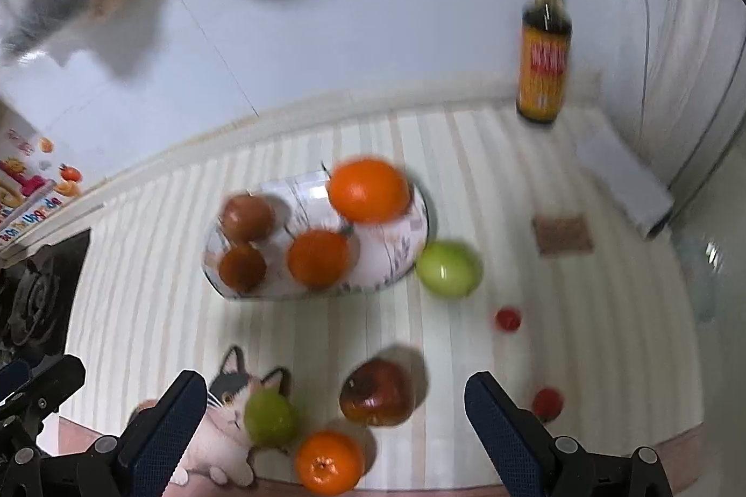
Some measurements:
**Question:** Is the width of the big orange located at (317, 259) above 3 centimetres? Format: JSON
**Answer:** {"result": true}

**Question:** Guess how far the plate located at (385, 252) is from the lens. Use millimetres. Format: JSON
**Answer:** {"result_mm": 354}

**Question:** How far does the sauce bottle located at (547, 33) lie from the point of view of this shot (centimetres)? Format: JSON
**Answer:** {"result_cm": 23.2}

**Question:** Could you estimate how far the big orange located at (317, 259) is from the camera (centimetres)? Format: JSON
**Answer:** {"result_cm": 32.5}

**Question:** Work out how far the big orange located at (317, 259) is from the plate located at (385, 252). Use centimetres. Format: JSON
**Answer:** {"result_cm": 7.8}

